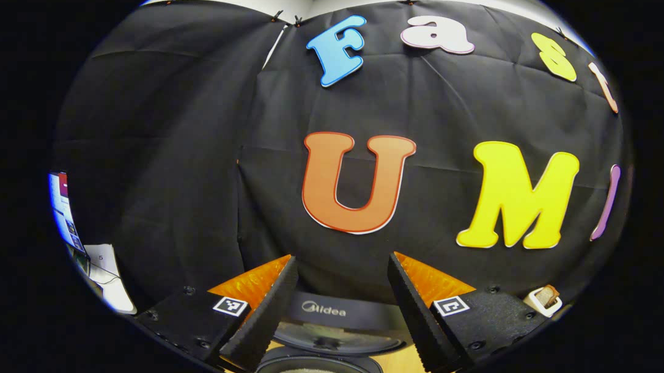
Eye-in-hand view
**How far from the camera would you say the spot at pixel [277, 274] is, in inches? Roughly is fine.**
5

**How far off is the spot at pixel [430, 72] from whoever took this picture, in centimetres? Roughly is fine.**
37

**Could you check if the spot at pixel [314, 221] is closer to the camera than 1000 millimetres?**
yes

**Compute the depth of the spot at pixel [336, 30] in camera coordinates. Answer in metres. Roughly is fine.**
0.50

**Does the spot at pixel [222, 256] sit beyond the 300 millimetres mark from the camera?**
yes

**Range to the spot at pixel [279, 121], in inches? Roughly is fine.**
23

